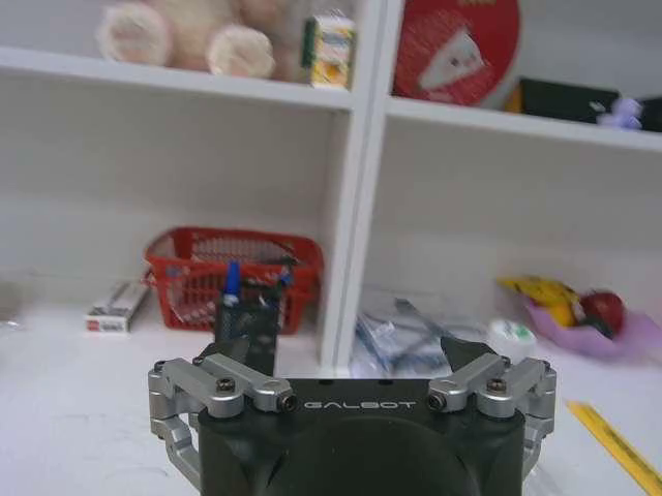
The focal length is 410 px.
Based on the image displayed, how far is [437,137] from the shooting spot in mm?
696

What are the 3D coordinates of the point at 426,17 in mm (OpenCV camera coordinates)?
(142, -330, 567)

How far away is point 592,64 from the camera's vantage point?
0.677m

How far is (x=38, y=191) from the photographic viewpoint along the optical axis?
26.20 inches

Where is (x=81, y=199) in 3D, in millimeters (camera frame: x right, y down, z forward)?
(-412, -84, 675)

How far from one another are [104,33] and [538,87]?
578 millimetres

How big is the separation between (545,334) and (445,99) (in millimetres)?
427

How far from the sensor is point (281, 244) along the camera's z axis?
0.719 m

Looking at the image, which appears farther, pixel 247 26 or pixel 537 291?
pixel 537 291

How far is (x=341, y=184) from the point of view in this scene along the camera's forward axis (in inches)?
18.70

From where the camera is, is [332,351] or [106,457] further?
[332,351]

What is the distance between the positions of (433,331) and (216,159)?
17.44 inches

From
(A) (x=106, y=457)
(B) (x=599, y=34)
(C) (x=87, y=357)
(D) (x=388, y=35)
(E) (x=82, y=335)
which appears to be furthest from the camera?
(B) (x=599, y=34)

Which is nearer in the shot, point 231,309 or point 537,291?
point 231,309

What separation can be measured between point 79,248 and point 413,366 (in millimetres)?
591

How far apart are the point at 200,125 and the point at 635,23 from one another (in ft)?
2.412

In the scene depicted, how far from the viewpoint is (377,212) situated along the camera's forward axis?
2.391 feet

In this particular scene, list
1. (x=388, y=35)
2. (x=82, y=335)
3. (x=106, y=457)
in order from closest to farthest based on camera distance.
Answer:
(x=106, y=457), (x=388, y=35), (x=82, y=335)

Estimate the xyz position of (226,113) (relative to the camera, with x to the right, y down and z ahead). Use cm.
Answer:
(-16.2, -22.3, 65.4)

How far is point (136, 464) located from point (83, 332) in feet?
0.874

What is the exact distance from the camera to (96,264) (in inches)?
27.97

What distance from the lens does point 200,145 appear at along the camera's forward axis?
0.666 meters

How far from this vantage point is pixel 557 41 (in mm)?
660
